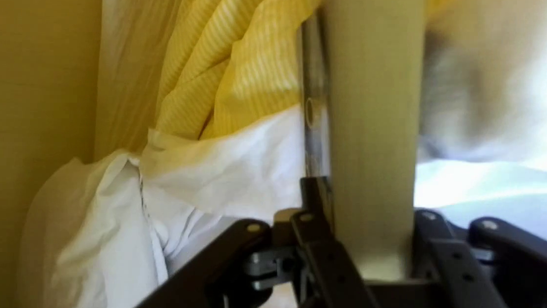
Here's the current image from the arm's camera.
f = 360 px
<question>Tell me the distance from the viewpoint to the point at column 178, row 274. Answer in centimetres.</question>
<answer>9.8 cm</answer>
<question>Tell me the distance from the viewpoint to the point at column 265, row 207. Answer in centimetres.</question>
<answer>34.2 cm</answer>
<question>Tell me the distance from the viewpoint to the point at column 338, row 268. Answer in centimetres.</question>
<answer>9.3 cm</answer>
